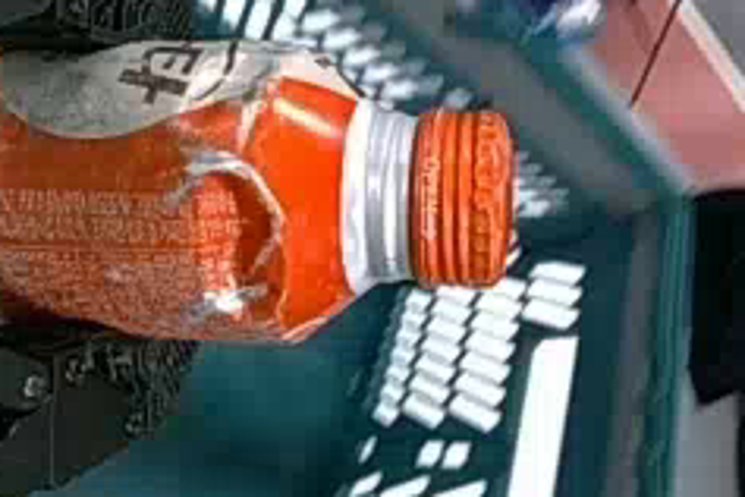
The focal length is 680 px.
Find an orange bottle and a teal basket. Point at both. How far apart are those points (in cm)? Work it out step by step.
Orange bottle: at (161, 190), depth ≈ 12.7 cm
Teal basket: at (441, 438), depth ≈ 40.7 cm
Difference in the image plane ≈ 15.9 cm
Depth difference = 40.7 − 12.7 = 28.0 cm
Total distance = √(difference in the image plane² + depth difference²) = √(15.9² + 28.0²) = 32.2 cm
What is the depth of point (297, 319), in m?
0.139
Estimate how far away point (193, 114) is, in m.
0.130
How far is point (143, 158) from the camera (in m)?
0.129
